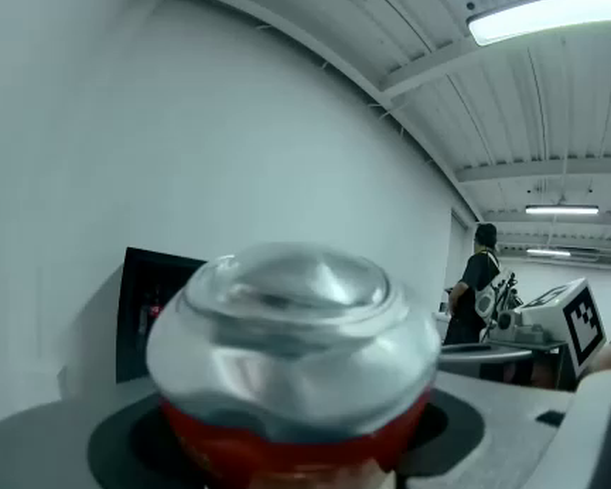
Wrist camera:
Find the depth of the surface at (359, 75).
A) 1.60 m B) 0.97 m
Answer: A) 1.60 m
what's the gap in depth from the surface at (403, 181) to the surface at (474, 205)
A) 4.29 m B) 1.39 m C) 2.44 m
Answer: B) 1.39 m
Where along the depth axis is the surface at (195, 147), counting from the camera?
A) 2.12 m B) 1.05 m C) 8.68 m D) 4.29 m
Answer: B) 1.05 m
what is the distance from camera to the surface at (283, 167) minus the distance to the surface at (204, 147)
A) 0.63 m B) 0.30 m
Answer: B) 0.30 m
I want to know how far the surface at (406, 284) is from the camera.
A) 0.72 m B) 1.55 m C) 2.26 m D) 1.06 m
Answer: C) 2.26 m
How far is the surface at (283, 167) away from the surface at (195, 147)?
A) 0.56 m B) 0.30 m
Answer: A) 0.56 m
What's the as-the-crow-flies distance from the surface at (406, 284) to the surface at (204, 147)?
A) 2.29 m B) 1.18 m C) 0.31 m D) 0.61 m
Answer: A) 2.29 m
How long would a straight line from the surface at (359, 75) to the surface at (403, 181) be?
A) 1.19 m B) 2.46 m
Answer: A) 1.19 m
